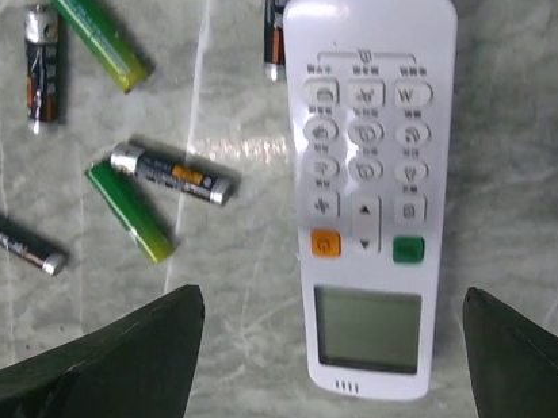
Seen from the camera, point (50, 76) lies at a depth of 19.2 centimeters.
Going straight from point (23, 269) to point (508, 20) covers 22.1 centimeters.
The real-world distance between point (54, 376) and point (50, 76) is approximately 13.3 centimeters.
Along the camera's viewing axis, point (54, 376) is 8.8 centimeters out.
